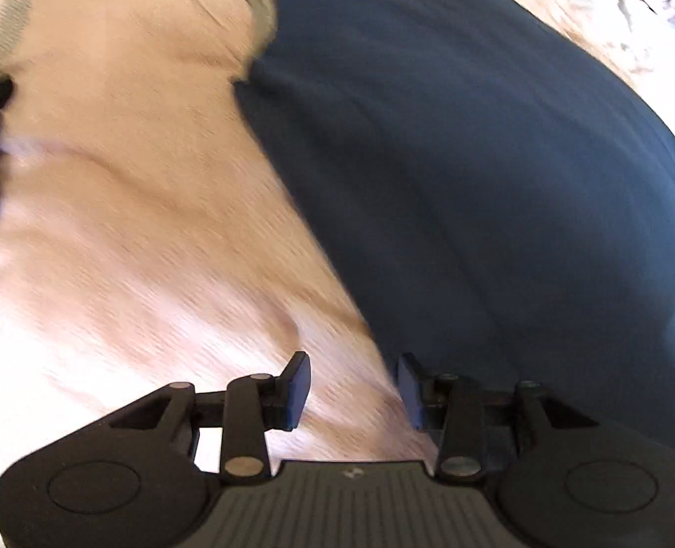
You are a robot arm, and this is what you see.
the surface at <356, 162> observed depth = 0.219 metres
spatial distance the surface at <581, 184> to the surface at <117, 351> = 0.336 metres
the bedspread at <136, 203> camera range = 0.199 metres
